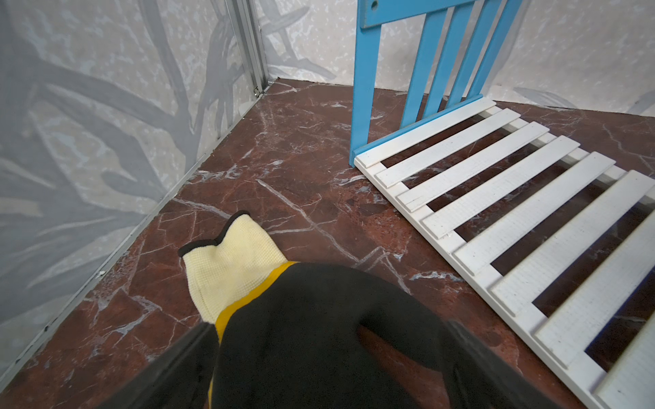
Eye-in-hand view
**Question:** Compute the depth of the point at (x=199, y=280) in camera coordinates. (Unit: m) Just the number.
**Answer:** 0.176

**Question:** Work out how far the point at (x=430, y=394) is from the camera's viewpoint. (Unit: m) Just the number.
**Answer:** 0.139

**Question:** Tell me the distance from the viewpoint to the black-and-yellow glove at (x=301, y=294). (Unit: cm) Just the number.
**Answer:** 15.7

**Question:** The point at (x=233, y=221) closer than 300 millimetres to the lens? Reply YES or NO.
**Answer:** YES

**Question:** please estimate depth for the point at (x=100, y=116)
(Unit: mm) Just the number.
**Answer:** 229

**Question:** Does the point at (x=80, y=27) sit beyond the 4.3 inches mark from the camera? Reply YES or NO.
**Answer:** YES

